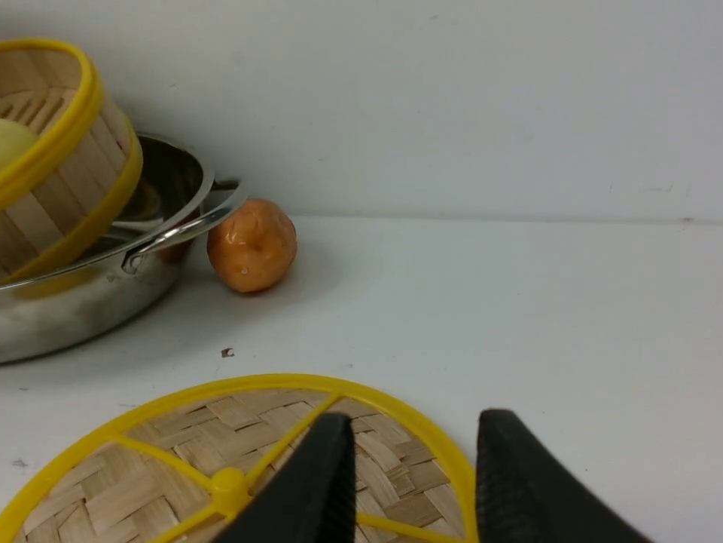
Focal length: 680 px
> 200 millimetres — is the surface at (60, 495) closer than that to the camera?
no
> i need the depth for the surface at (678, 491)
(in millimetres)
about 312 millimetres
> What's the 3D distance the surface at (678, 491) to the surface at (60, 495) (millimetres)?
about 285 millimetres
> Which of the surface at (477, 174) or the surface at (119, 514) is the shorter distance from the camera?
the surface at (119, 514)
> Can you measure the surface at (556, 323) to the surface at (119, 514) (millimetres)?
about 281 millimetres
> The surface at (607, 69) is how far from the camera (millimetres)?
about 506 millimetres
> Is it more than 850 millimetres from the camera to the surface at (556, 323)?
no
> Is the surface at (387, 411) more distant from the camera than 150 millimetres?
yes
